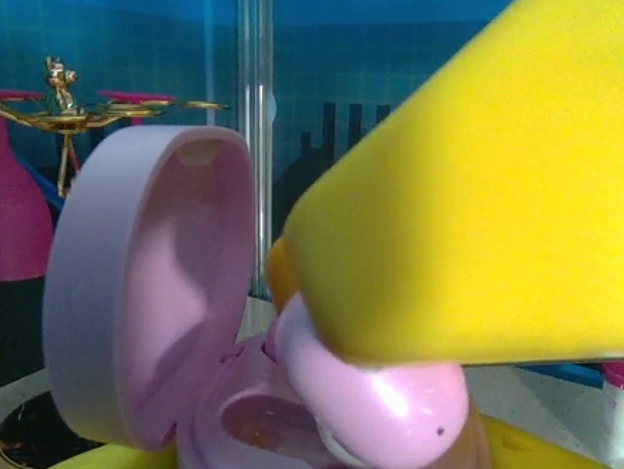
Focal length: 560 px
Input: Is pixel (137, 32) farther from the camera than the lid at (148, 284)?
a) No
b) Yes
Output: b)
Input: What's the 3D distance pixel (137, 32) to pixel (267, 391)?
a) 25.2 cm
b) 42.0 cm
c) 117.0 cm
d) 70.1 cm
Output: d)
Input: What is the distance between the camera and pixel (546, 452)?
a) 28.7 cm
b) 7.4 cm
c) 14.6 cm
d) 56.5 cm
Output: b)
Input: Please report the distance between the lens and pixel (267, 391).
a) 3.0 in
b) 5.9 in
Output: a)
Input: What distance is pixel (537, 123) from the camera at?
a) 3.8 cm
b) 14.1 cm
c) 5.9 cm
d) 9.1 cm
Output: a)
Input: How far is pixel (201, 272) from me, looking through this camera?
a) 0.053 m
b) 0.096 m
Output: b)
